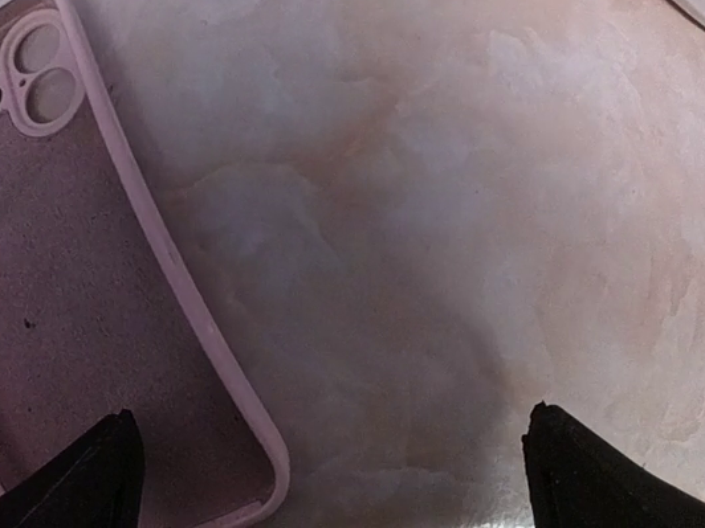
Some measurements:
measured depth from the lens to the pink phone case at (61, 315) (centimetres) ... 10
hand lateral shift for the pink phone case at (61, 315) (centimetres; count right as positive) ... -7
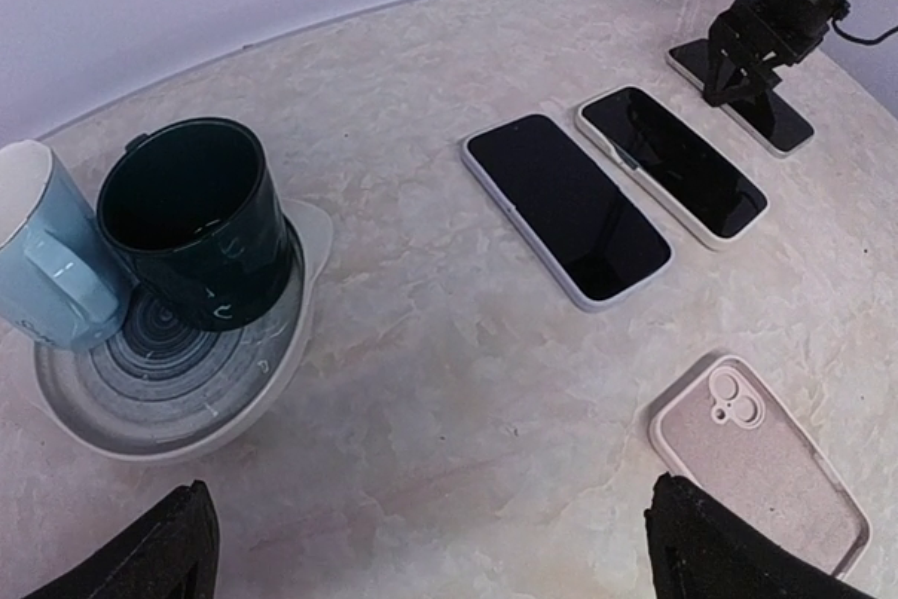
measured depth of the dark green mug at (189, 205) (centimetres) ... 28
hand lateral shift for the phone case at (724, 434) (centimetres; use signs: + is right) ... 16
